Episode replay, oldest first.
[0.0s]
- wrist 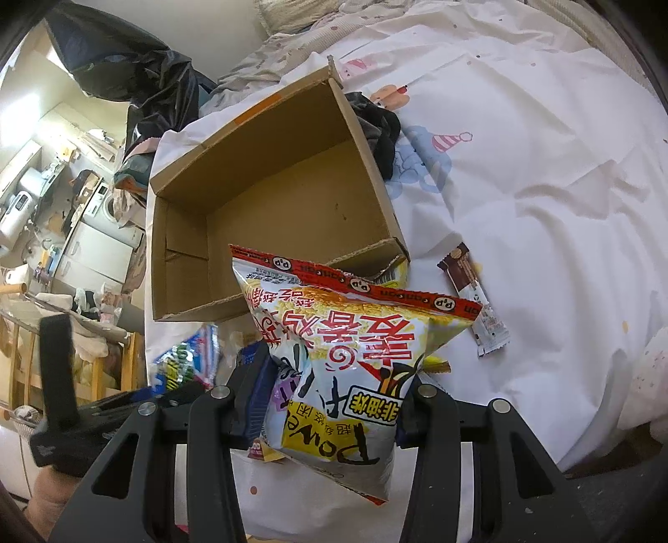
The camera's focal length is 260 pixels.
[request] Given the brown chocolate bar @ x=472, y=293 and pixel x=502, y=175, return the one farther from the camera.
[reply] That would be pixel x=502, y=175.
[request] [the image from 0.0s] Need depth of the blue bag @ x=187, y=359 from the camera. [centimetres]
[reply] Looks like 19.3 cm.
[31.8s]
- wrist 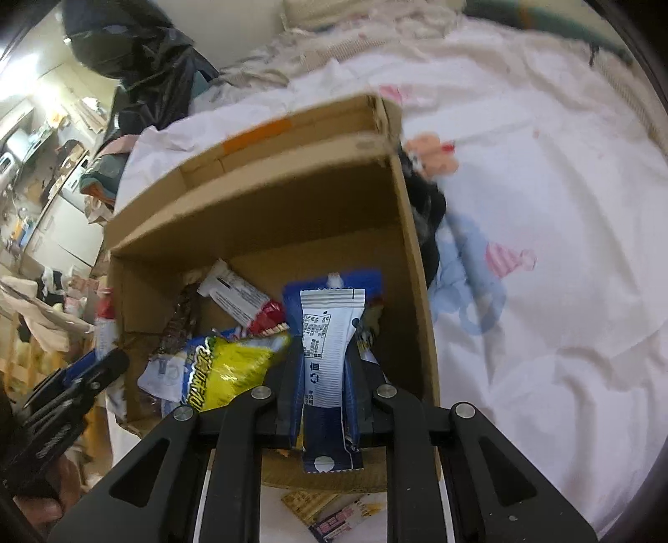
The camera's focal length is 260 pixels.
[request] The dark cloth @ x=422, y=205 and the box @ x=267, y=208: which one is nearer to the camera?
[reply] The nearer one is the box.
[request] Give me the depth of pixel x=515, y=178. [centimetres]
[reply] Around 21.1 cm.
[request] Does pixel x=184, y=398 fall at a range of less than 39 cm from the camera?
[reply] yes
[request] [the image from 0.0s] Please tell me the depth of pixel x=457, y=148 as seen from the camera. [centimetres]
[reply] 23.5 cm.
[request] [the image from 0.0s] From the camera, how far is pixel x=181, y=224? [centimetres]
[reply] Roughly 33.2 cm from the viewpoint.
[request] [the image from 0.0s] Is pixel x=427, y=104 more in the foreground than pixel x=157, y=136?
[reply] yes
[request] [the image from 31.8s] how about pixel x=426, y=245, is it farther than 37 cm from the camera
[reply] no
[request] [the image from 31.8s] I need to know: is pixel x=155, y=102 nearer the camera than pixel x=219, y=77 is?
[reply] yes
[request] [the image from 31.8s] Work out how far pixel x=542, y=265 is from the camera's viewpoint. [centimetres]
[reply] About 17.2 cm.
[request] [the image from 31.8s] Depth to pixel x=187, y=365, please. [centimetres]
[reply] Close to 20.1 cm.
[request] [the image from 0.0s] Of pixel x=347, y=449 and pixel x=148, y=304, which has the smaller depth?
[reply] Pixel x=347, y=449 sits closer.
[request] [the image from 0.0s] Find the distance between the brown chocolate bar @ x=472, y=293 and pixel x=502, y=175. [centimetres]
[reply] Roughly 13.7 cm in a straight line.
